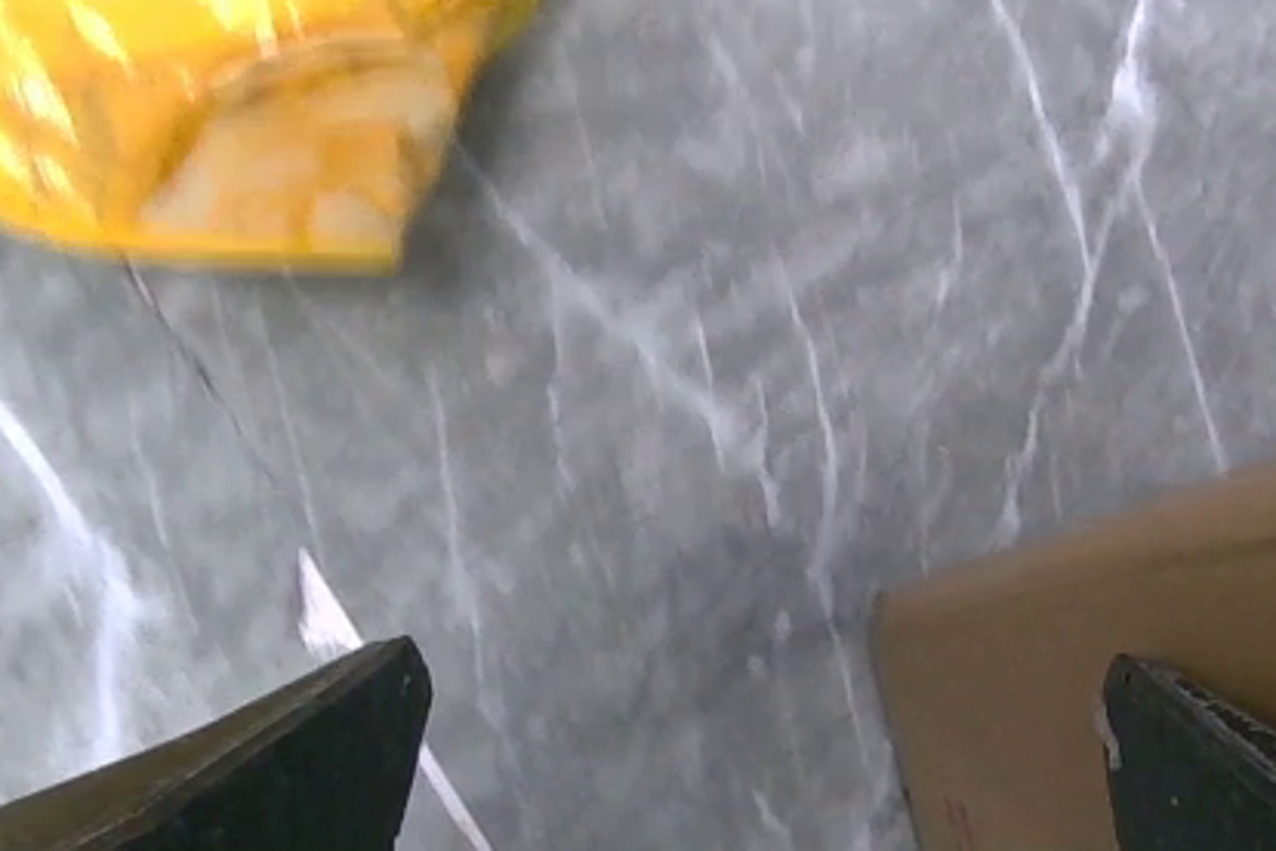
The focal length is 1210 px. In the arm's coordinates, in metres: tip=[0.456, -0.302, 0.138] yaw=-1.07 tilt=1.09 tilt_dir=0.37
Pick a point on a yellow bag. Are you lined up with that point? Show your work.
Yellow bag: at (143, 16)
Where the gripper would land if it went straight down: (651, 716)
Offset right in the picture ~ -0.107 m
Offset up in the picture ~ 0.129 m
Picture right, in the arm's axes = (cos(yaw), sin(yaw)) = (cos(-1.07), sin(-1.07)) = (0.480, -0.877)
Picture up, in the arm's axes = (-sin(yaw), cos(yaw)) = (0.877, 0.480)
Move = offset right * picture right + offset up * picture up = -0.107 * (0.480, -0.877) + 0.129 * (0.877, 0.480) = (0.062, 0.156) m
Goal = tip + move = (0.456, -0.302) + (0.062, 0.156) = (0.518, -0.146) m
Distance to move = sqrt(0.062**2 + 0.156**2) = 0.168 m
Lined up (within 0.02 m)? 0.168 >= 0.02, so no
